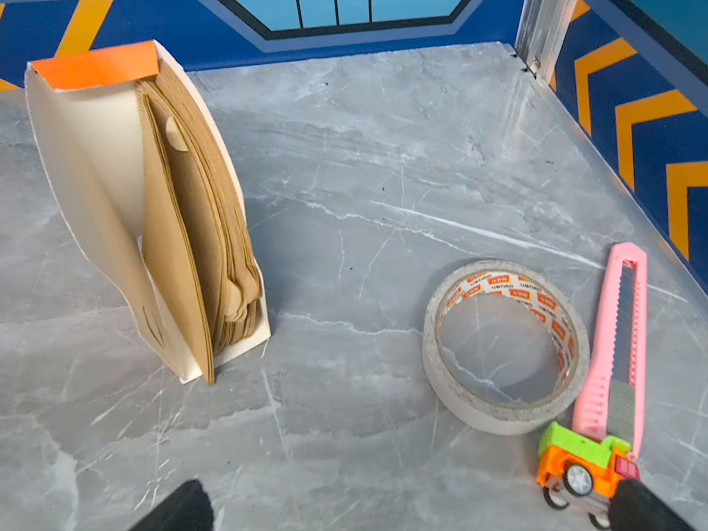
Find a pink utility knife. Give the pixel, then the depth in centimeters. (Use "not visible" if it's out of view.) [622, 352], 20.9 cm
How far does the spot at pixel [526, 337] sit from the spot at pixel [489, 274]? 4.3 cm
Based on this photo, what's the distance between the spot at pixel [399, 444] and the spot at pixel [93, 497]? 14.8 cm
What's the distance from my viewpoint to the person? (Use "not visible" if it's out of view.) not visible
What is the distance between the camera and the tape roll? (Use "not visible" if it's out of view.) 18.8 cm
